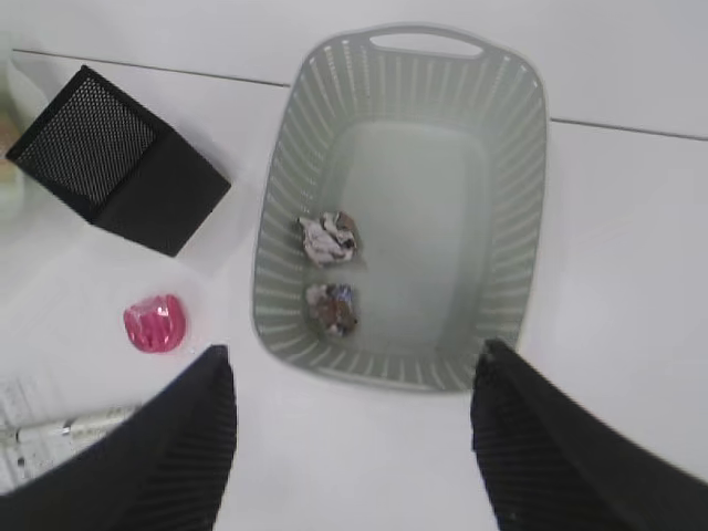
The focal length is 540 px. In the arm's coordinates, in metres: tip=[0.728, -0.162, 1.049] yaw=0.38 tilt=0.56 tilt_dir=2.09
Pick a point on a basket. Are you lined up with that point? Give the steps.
Basket: at (416, 143)
Spot straight below the gripper: (377, 328)
Error right in the picture ≈ 0.031 m
Error up in the picture ≈ 0.136 m
Picture right, in the arm's axes = (cos(yaw), sin(yaw)) = (cos(0.38), sin(0.38)) = (0.929, 0.371)
Picture up, in the arm's axes = (-sin(yaw), cos(yaw)) = (-0.371, 0.929)
Move = error right · picture right + error up · picture up = 0.031 · (0.929, 0.371) + 0.136 · (-0.371, 0.929) = (-0.022, 0.138) m
New position = tip + move = (0.728, -0.162) + (-0.022, 0.138) = (0.706, -0.024) m
Distance to move = √((-0.022)² + 0.138²) = 0.140 m
Lined up (within 0.02 m)? 0.140 ≥ 0.02, so no
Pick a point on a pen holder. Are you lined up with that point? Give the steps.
Pen holder: at (96, 148)
Spot straight below the gripper: (377, 328)
Error right in the picture ≈ -0.167 m
Error up in the picture ≈ 0.112 m
Picture right, in the arm's axes = (cos(yaw), sin(yaw)) = (cos(0.38), sin(0.38)) = (0.929, 0.371)
Picture up, in the arm's axes = (-sin(yaw), cos(yaw)) = (-0.371, 0.929)
Move = error right · picture right + error up · picture up = -0.167 · (0.929, 0.371) + 0.112 · (-0.371, 0.929) = (-0.197, 0.042) m
New position = tip + move = (0.728, -0.162) + (-0.197, 0.042) = (0.531, -0.120) m
Distance to move = √((-0.197)² + 0.042²) = 0.201 m
Lined up (within 0.02 m)? 0.201 ≥ 0.02, so no
